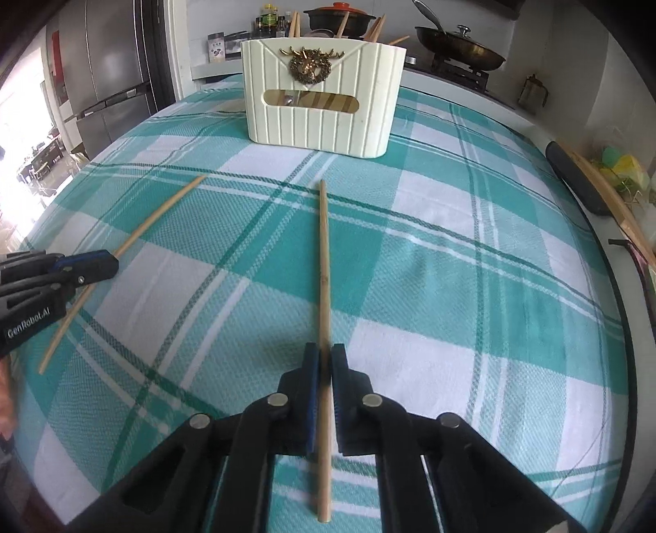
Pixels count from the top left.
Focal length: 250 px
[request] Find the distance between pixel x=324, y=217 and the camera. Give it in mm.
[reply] around 179 mm
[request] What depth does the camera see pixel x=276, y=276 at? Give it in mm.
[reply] around 152 mm
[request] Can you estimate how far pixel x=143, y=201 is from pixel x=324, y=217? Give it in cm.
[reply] around 18.1 cm
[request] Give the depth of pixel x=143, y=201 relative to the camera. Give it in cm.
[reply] around 19.2 cm
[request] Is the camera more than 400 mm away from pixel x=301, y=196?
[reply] nope
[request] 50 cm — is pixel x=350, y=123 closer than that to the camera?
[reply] yep
